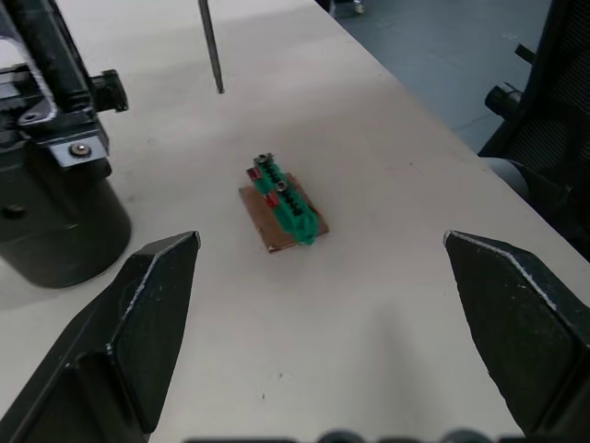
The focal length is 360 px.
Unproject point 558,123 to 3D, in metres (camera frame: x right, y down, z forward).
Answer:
(0.335, -0.120, 0.453)

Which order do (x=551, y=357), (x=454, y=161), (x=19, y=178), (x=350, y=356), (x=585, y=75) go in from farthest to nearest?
(x=585, y=75), (x=454, y=161), (x=350, y=356), (x=19, y=178), (x=551, y=357)

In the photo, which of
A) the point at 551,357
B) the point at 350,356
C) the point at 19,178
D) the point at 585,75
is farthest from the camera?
the point at 585,75

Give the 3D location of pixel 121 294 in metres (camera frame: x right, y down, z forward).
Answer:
(-0.031, 0.014, 0.065)

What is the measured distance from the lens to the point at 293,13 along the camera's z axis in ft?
1.036

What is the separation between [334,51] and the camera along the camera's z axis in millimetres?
265

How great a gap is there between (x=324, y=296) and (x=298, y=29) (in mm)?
238

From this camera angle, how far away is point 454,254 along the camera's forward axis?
0.312 ft

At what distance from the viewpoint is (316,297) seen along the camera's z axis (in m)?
0.138

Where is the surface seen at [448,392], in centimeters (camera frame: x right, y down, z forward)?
(4.9, 5.5, 11.2)

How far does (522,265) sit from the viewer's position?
0.071m

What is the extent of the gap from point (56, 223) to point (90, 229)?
2.1 cm

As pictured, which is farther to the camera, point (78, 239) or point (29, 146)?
point (78, 239)

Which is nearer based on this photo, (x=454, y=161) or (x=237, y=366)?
(x=237, y=366)

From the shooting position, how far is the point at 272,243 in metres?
0.154

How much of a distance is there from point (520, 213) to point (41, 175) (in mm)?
180

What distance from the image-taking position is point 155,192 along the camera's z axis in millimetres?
179

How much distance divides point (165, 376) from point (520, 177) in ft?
1.087

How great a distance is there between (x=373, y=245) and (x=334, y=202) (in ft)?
0.097

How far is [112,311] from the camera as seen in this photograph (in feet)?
0.203

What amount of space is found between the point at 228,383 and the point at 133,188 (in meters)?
0.109

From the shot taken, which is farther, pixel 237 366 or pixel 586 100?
pixel 586 100

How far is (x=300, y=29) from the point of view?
29.2cm
